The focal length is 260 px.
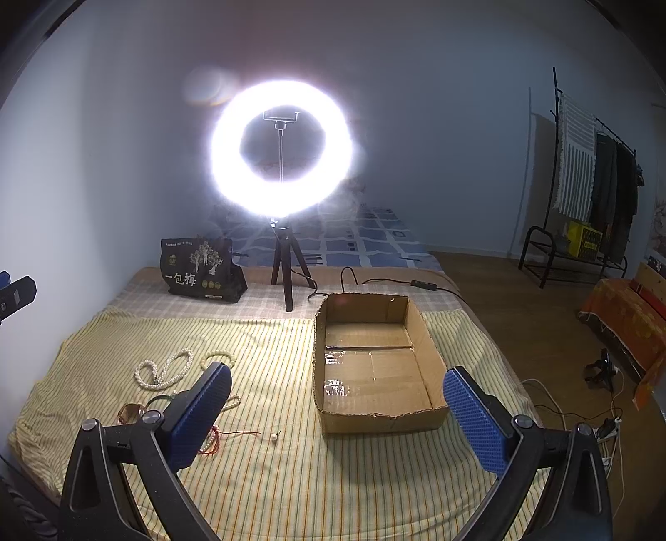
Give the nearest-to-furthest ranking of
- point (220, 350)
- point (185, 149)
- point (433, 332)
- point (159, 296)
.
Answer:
point (220, 350) → point (433, 332) → point (159, 296) → point (185, 149)

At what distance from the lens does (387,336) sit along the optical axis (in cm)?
46.9

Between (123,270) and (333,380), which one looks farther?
(123,270)

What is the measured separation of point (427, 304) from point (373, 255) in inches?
14.23

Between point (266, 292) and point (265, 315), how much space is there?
10.5 centimetres

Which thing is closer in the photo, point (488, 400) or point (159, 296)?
point (488, 400)

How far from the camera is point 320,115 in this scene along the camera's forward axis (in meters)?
0.407

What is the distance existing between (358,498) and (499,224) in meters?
2.193

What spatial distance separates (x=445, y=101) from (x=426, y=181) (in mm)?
652

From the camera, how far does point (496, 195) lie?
165.7cm

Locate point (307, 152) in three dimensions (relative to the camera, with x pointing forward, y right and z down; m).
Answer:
(0.453, -0.055, -0.270)

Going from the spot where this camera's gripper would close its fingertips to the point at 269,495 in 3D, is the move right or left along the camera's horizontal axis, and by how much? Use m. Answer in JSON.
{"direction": "left", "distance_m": 0.076}

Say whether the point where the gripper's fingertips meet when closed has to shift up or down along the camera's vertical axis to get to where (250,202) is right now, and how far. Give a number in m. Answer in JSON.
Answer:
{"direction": "up", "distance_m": 0.218}

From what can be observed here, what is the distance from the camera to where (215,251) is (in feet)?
1.775

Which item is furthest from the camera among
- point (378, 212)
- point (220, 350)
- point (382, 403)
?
point (378, 212)

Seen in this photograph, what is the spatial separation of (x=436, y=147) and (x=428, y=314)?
1.536 m

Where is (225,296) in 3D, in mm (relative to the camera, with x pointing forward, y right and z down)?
(566, -257, 15)

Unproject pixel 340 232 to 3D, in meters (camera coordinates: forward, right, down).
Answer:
(1.140, 0.025, -0.257)

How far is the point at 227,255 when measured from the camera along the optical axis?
1.766 feet

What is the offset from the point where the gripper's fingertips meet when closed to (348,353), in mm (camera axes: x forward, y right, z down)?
(300, 22, 72)

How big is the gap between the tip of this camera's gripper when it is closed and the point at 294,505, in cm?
22.2

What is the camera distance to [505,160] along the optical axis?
1503 mm

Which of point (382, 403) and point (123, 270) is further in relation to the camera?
point (123, 270)

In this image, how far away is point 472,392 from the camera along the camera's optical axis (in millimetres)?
81

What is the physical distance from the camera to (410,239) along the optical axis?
1110mm

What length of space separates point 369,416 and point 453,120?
195.5 cm

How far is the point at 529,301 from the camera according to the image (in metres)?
1.260
